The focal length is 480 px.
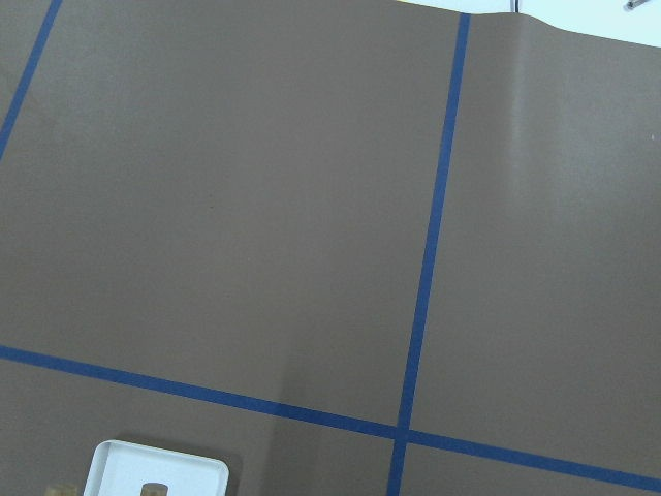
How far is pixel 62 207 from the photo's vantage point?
426mm

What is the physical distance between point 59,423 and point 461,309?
1.124ft

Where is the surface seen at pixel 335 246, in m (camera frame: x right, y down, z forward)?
(0.004, -0.004, 0.421)

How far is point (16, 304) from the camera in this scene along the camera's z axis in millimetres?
407

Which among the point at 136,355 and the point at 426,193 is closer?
the point at 136,355

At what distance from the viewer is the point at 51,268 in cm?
41.4

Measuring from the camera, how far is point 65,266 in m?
0.41

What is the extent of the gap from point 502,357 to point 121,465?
319mm

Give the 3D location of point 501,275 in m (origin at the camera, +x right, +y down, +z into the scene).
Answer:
(0.148, 0.021, 0.416)

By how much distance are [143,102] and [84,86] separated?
60 millimetres

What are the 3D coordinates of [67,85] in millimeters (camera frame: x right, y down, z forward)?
(-249, -157, 453)

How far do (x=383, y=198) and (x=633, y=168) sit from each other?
0.762 feet

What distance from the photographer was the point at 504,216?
42.8 centimetres

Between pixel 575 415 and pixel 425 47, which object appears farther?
pixel 425 47

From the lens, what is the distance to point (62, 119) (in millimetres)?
445

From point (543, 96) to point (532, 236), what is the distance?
0.455 feet

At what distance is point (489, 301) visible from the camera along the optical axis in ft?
1.35

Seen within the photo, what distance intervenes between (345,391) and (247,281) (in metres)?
0.12

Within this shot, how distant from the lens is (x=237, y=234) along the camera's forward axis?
42.2 cm

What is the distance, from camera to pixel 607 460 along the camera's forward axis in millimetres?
384

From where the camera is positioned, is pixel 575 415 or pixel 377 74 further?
pixel 377 74
